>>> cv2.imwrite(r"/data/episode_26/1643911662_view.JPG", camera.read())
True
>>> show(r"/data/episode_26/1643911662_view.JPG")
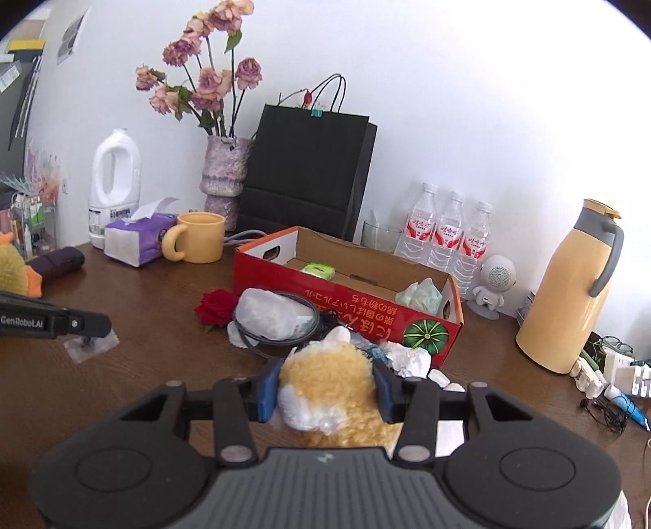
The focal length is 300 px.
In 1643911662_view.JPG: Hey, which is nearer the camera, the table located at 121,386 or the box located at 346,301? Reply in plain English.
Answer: The table, I think.
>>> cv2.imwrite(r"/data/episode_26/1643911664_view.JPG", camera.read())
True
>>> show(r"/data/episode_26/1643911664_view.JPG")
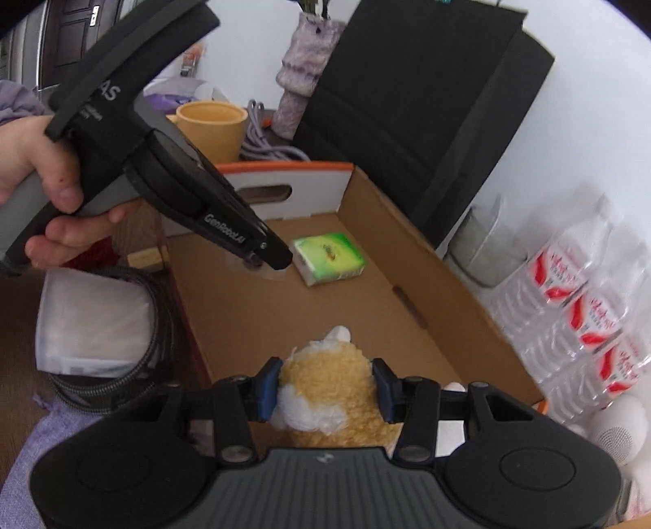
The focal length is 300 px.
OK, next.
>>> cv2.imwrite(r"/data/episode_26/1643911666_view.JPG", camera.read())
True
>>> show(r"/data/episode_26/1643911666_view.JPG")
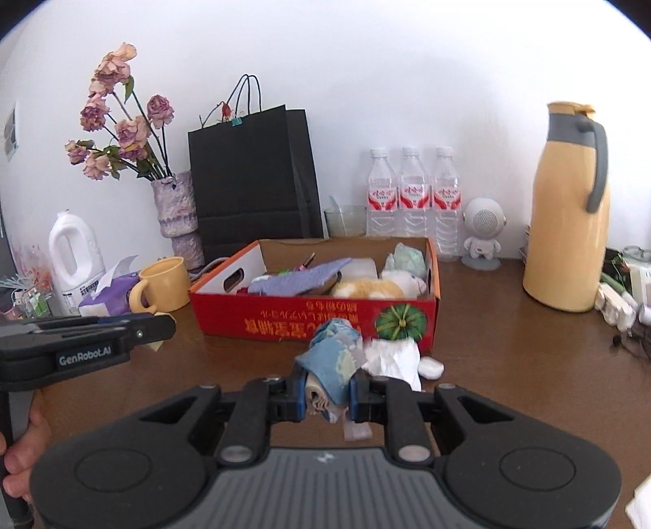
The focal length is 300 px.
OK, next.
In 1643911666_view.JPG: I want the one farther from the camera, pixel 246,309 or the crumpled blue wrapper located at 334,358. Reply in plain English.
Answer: My answer is pixel 246,309.
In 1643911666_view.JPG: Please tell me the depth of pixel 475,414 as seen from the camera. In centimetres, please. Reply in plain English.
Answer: Pixel 475,414 sits about 7.5 cm away.
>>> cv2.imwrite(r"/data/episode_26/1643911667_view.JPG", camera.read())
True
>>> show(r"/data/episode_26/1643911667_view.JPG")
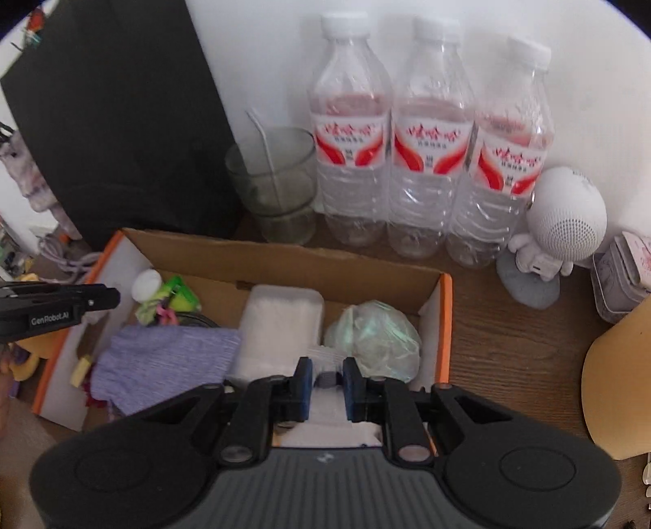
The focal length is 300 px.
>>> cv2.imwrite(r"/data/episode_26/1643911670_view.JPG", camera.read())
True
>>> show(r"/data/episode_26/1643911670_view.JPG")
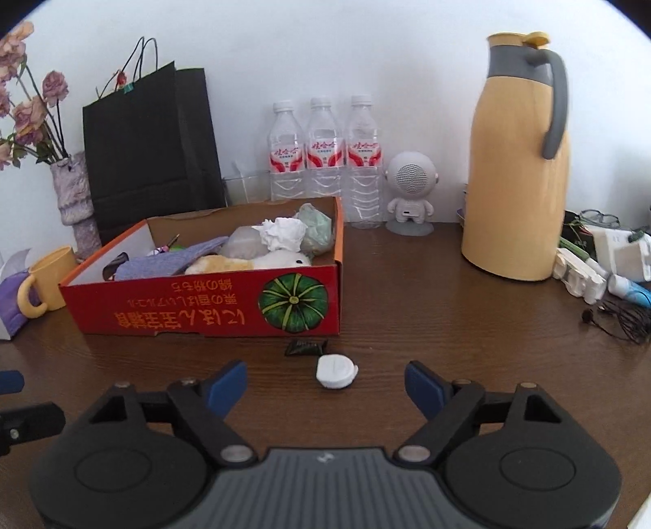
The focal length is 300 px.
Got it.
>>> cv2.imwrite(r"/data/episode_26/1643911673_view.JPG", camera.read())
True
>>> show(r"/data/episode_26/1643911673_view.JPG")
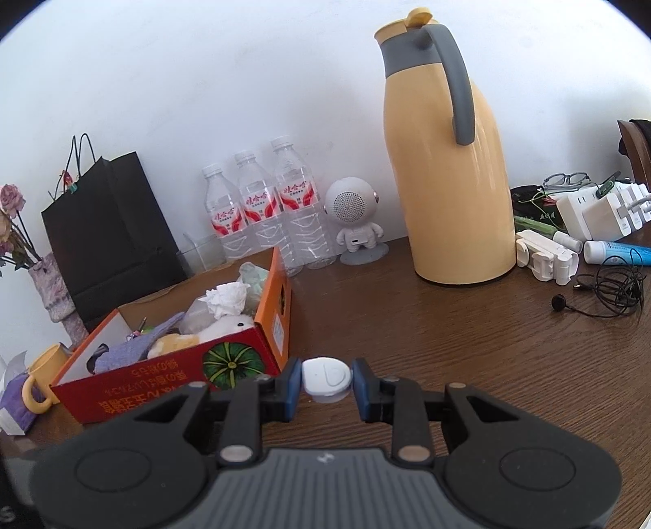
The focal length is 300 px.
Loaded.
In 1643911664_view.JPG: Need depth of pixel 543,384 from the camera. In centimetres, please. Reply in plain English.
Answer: About 25.7 cm from the camera.
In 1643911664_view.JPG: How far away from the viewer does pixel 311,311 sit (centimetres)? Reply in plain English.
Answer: About 28.1 cm.
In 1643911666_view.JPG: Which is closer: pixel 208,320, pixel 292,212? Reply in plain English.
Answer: Looks like pixel 208,320.
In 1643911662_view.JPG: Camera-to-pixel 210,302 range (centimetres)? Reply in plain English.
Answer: About 36.5 cm.
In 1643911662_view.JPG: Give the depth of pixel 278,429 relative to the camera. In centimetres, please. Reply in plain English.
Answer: I'd say 25.0 cm.
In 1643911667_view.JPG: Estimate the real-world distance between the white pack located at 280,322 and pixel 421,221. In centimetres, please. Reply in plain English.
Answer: Somewhere around 15.2 cm.
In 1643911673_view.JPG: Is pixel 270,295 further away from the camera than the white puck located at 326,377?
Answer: yes
